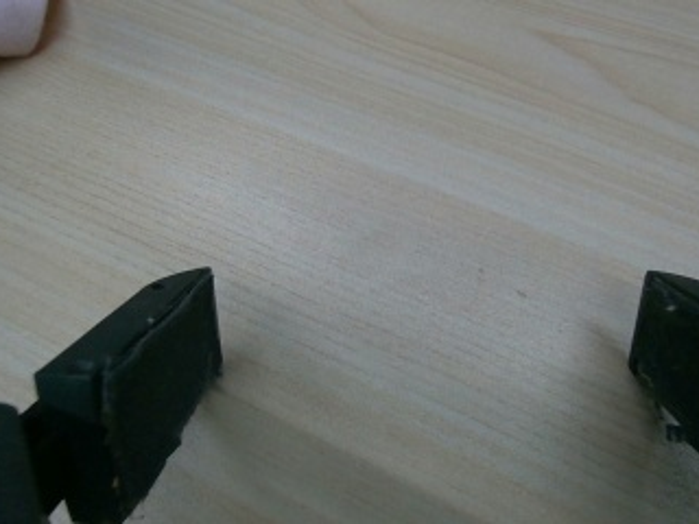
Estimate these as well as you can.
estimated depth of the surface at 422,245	115 millimetres
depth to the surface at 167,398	71 millimetres
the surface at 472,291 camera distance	109 millimetres
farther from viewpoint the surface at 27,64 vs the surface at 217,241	the surface at 27,64
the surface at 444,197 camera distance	121 millimetres
